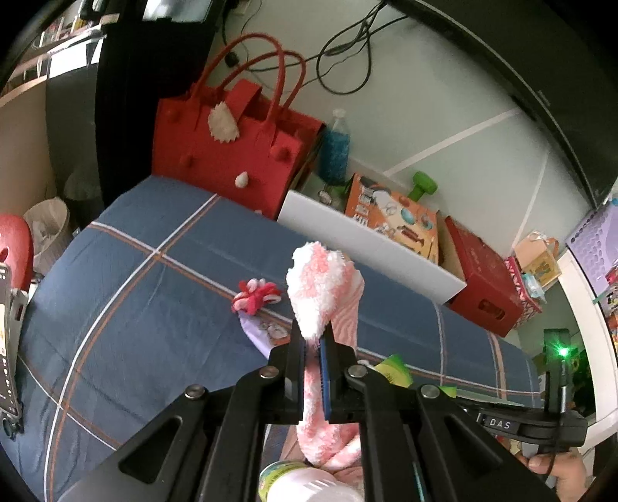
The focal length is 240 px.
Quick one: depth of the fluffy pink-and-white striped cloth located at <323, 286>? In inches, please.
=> 4.3 inches
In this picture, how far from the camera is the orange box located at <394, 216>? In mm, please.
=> 486 millimeters
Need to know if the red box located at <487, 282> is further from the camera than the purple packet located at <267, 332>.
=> Yes
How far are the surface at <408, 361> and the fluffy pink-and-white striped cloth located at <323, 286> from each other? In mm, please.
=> 267 millimeters
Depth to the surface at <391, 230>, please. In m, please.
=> 0.468 meters
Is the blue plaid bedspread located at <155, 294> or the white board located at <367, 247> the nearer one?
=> The blue plaid bedspread
